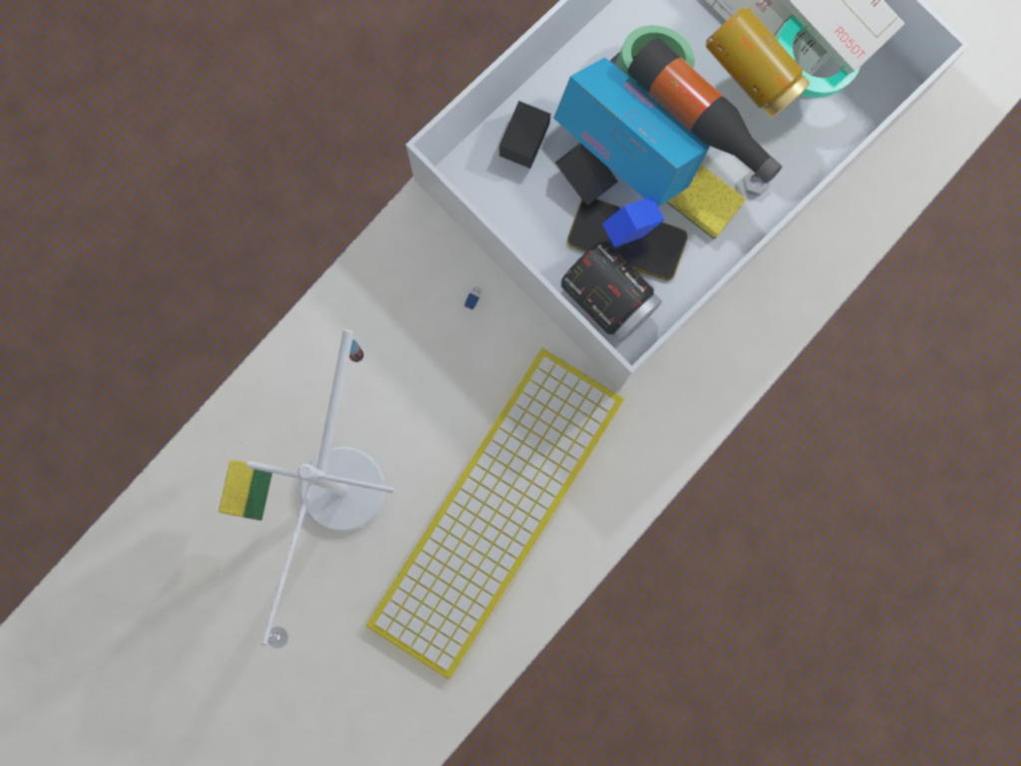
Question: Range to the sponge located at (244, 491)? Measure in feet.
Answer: 5.6 feet

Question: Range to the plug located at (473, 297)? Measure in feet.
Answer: 6.3 feet

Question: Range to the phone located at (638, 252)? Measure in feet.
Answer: 6.4 feet

